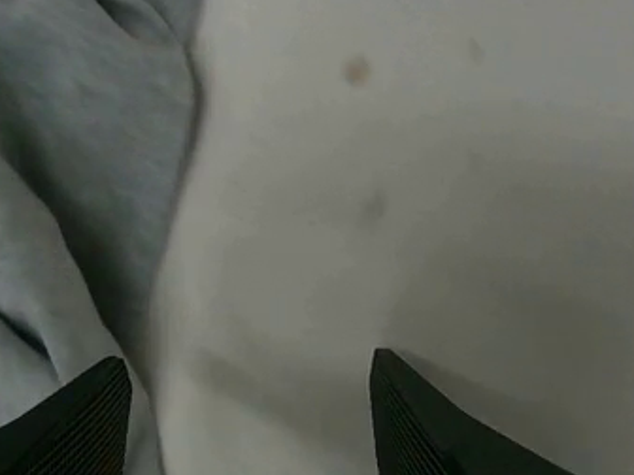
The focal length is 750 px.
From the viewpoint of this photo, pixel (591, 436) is 12.9cm away.
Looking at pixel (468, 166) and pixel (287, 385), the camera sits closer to pixel (468, 166).
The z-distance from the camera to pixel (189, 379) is 18.1cm.
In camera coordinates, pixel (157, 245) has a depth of 18.2cm.
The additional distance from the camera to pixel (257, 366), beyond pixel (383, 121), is 2.3cm.
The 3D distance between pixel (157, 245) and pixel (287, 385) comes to 4.9cm.
